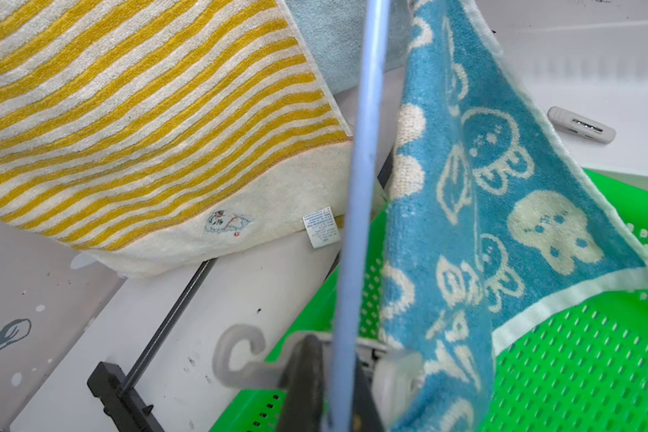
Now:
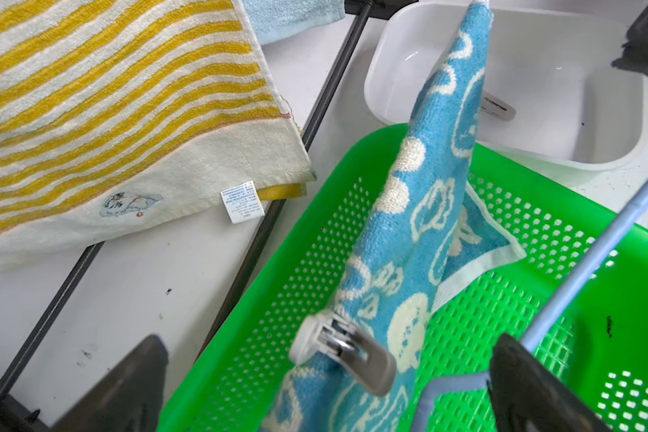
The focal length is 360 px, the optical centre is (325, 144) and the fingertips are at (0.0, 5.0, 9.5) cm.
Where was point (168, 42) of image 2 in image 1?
[252, 78]
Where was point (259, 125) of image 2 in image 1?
[330, 150]
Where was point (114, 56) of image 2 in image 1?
[213, 89]
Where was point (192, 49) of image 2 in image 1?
[270, 82]
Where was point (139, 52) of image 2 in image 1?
[231, 86]
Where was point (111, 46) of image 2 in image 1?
[210, 80]
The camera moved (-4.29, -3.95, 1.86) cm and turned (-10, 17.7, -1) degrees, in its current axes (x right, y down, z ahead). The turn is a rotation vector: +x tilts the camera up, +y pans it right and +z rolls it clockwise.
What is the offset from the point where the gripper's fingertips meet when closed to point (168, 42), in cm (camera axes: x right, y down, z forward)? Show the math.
Same point in image 1: (252, 78)
Lens distortion: small
Corrected for the turn = (252, 78) rotated by (10, -17.7, 1) degrees = (118, -6)
Shift in x = 118 - 168 = -50 px
Pixels from centre = 118 - 325 = -207 px
Depth = (focal length · move right - pixels from centre · move ahead) / shift = (360 · (-4.29) - (-207) · 1.86) / (-50) = (-1544.4 - (-385.02)) / (-50) = -1159.38 / (-50) = 23.2 cm
Right of the camera ≈ -10.2 cm
Down from the camera ≈ -6.2 cm
Offset = (right, down, depth) - fingertips = (-10.2, -6.2, 23.2) - (0.0, 5.0, 9.5) = (-10.2, -11.2, 13.7) cm
Would closing now pinch that exact spot? no
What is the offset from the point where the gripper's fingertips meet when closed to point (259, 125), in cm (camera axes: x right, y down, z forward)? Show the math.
Same point in image 1: (330, 150)
Lens distortion: small
Corrected for the turn = (330, 150) rotated by (10, -17.7, 1) degrees = (215, 84)
Shift in x = 215 - 259 = -44 px
Pixels from centre = 215 - 325 = -110 px
Depth = (focal length · move right - pixels from centre · move ahead) / shift = (360 · (-4.29) - (-110) · 1.86) / (-44) = (-1544.4 - (-204.6)) / (-44) = -1339.8 / (-44) = 30.4 cm
Right of the camera = (x - centre x) · depth / focal length = (259 - 325) · 30.4 / 360 = -5.6 cm
Down from the camera = (y - centre y) · depth / focal length = (125 - 144) · 30.4 / 360 = -1.6 cm
Offset = (right, down, depth) - fingertips = (-5.6, -1.6, 30.4) - (0.0, 5.0, 9.5) = (-5.6, -6.6, 20.9) cm
Would closing now pinch that exact spot? no
